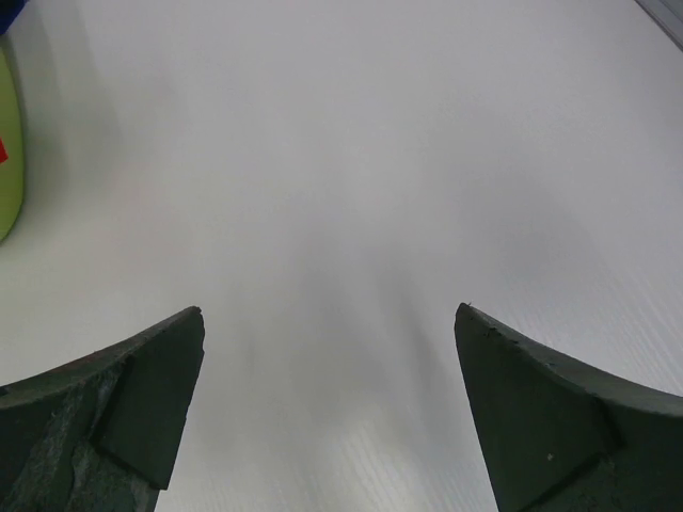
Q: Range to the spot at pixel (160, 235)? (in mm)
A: As far as I can tell, the spot at pixel (160, 235) is 291 mm from the camera.
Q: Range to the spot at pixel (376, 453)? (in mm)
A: As far as I can tell, the spot at pixel (376, 453) is 226 mm from the camera.
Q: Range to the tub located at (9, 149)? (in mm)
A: As far as I can tell, the tub located at (9, 149) is 300 mm from the camera.
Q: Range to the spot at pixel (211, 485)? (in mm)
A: As far as I can tell, the spot at pixel (211, 485) is 238 mm from the camera.
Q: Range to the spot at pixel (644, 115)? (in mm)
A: As far as I can tell, the spot at pixel (644, 115) is 250 mm from the camera.
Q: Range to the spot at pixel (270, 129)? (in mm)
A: As far as I can tell, the spot at pixel (270, 129) is 298 mm from the camera.
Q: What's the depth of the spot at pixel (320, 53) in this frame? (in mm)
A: The distance between the lens and the spot at pixel (320, 53) is 310 mm.
